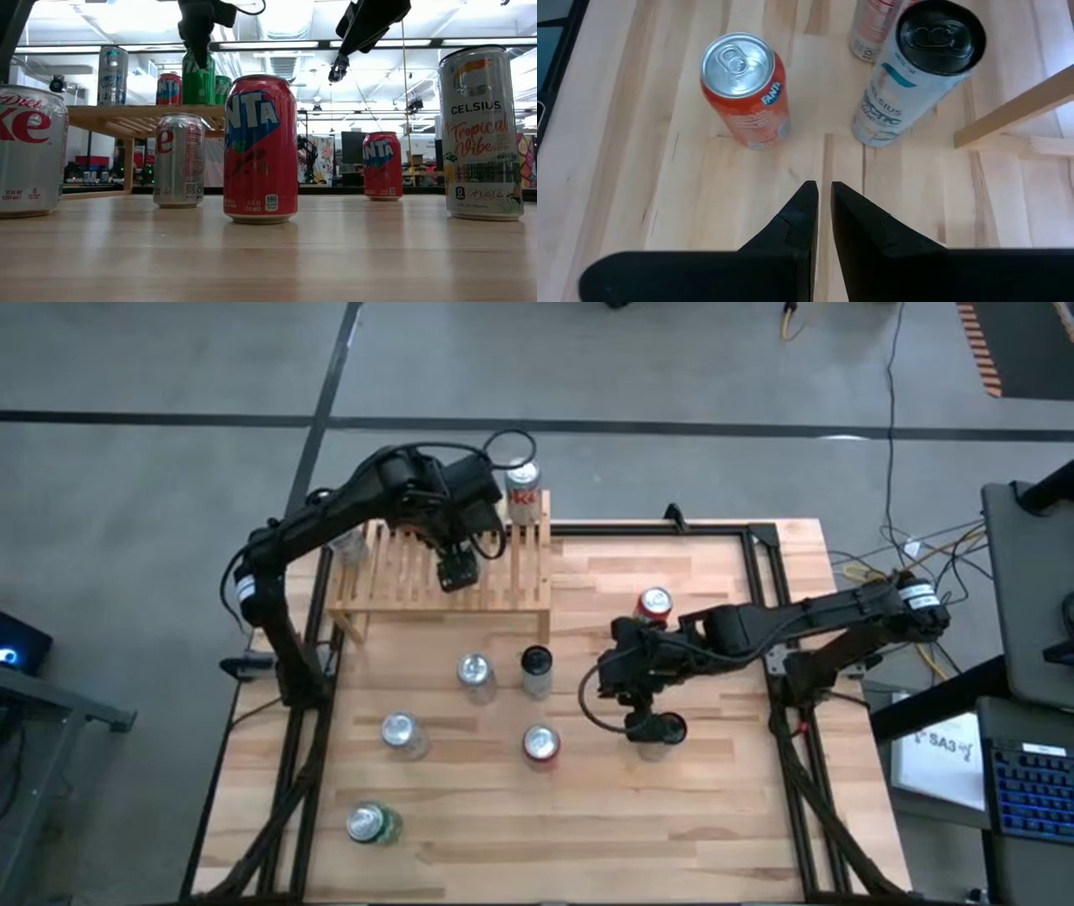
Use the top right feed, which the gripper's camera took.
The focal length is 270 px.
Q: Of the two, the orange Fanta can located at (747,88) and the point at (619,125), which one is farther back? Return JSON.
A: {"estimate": "point at (619,125)"}
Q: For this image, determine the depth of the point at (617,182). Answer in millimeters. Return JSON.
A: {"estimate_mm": 293}
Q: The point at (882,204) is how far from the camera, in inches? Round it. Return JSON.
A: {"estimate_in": 11}
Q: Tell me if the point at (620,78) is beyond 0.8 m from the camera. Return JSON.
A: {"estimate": false}
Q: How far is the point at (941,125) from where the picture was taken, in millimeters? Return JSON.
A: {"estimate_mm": 312}
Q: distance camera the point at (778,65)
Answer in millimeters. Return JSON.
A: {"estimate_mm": 203}
